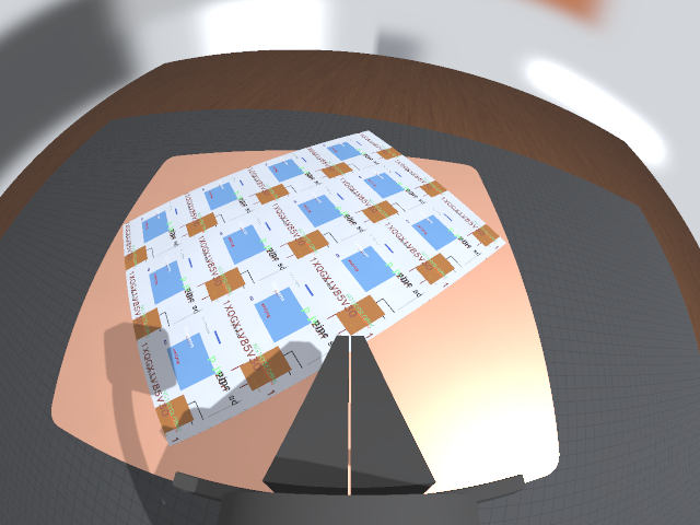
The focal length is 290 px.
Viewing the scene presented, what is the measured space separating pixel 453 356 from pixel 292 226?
153 millimetres

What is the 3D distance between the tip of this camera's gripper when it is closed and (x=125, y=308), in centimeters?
17.5

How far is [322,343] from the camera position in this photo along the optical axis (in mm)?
169

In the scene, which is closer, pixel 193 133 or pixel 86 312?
pixel 86 312

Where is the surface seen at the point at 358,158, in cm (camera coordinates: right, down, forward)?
(0.9, -11.0, 28.6)

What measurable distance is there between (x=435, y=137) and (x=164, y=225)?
1.076 ft

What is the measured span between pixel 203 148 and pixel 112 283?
0.648 ft

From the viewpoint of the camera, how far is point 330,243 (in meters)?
0.215

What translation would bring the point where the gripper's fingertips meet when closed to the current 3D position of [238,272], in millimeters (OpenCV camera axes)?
(-80, -30, 61)

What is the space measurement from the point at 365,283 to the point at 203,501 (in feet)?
0.580

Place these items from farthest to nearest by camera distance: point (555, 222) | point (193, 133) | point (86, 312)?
point (193, 133) > point (555, 222) > point (86, 312)

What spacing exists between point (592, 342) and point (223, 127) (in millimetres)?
477

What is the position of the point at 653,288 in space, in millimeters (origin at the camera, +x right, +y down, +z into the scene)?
(384, 32, 212)

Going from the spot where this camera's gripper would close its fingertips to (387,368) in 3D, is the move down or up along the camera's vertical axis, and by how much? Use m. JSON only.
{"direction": "down", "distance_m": 0.025}

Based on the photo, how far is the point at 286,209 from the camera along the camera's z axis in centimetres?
23.5

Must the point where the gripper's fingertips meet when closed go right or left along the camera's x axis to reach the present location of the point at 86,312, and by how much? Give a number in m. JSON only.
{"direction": "left", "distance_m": 0.216}

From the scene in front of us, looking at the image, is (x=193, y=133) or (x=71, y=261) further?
(x=193, y=133)

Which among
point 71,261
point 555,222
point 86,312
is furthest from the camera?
point 555,222

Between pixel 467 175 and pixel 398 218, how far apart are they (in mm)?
116

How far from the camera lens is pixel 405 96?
2.412 meters

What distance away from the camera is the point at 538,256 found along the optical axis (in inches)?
8.85

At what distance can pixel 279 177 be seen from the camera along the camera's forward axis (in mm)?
260

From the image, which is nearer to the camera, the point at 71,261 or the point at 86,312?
the point at 86,312

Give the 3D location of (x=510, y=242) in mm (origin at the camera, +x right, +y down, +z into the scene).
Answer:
(146, -18, 232)

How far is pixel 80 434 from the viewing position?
107mm

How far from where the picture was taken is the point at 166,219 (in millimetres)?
223

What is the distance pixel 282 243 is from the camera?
213 mm
